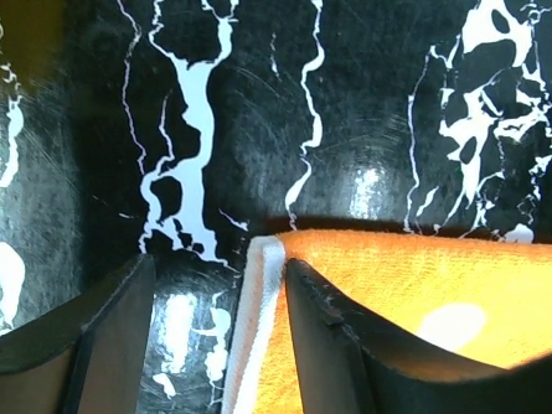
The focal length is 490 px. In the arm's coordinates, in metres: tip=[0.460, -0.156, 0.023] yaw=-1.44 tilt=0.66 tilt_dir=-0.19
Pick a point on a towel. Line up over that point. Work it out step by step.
Towel: pixel (498, 304)
Going straight down, the gripper lands at: (211, 261)
Gap right in the picture ≈ 0.104 m
Gap up in the picture ≈ -0.020 m
Picture right, in the arm's axes = (cos(yaw), sin(yaw)) = (cos(-1.44), sin(-1.44)) = (0.130, -0.991)
Picture up, in the arm's axes = (-sin(yaw), cos(yaw)) = (0.991, 0.130)
Move = gap right × picture right + gap up × picture up = 0.104 × (0.130, -0.991) + (-0.020) × (0.991, 0.130) = (-0.006, -0.106) m
Target = tip + move = (0.460, -0.156) + (-0.006, -0.106) = (0.454, -0.262) m
Length of the move = √((-0.006)² + (-0.106)²) = 0.106 m
Already lined up (within 0.02 m)? 0.106 ≥ 0.02, so no
